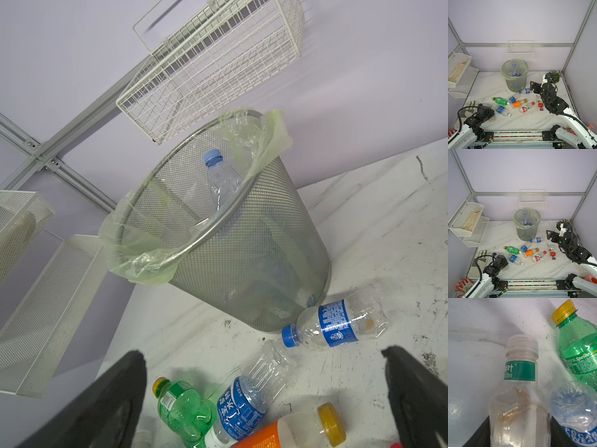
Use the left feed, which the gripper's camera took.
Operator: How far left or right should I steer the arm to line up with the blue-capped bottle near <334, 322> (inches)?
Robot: right: 4.2 in
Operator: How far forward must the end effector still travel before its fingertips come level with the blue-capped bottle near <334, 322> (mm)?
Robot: 195 mm
